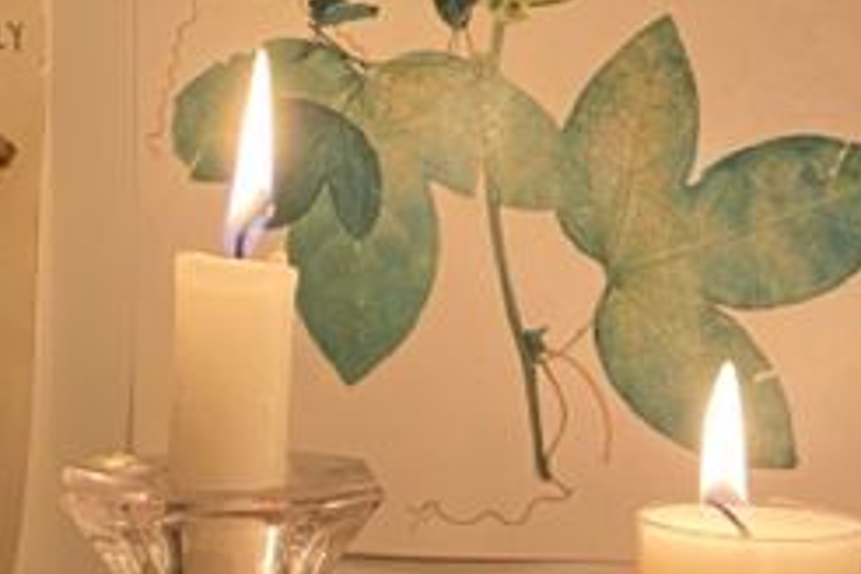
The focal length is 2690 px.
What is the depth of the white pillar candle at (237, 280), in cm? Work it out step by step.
Edges: (259, 51), (256, 501)
True size ≈ 10.6 cm
Apparent size = √((259 - 256)² + (501 - 51)²) = 450 px
Depth = focal length · true size / apparent size = 2690 · 10.6 / 450 = 63.4 cm
